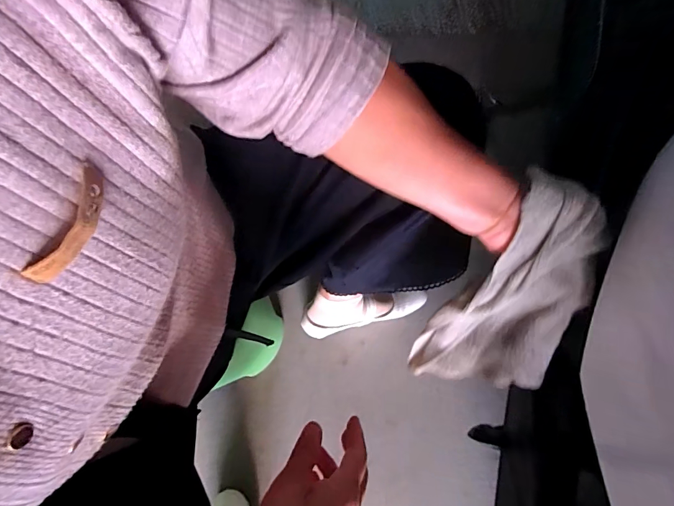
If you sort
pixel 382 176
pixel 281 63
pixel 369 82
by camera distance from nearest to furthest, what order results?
pixel 281 63
pixel 369 82
pixel 382 176

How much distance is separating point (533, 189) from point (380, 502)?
600 millimetres

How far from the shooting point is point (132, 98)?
18.5cm

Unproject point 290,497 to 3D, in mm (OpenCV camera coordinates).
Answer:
(-32, 169, 277)

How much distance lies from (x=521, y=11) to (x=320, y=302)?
779 mm

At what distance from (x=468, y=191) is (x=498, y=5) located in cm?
79.8

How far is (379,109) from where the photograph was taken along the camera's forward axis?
0.298 metres

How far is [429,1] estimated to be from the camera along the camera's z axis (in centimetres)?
95.3

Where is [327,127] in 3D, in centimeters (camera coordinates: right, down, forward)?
(-0.7, -9.3, 29.5)

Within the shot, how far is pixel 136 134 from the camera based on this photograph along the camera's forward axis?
19.5cm

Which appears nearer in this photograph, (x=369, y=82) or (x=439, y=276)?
(x=369, y=82)

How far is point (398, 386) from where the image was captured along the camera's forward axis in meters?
0.716

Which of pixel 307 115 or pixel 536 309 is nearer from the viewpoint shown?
pixel 307 115

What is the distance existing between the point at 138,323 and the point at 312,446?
0.168 m

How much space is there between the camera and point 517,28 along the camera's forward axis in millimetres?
881

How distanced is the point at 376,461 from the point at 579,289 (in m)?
0.463

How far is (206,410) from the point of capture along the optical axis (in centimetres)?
74.6

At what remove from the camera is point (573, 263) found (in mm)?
378

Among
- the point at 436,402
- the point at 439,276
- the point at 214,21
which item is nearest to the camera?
the point at 214,21

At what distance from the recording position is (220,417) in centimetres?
74.0

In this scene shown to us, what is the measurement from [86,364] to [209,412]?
0.597 m

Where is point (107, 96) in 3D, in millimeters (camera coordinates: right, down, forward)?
(-102, -70, 178)
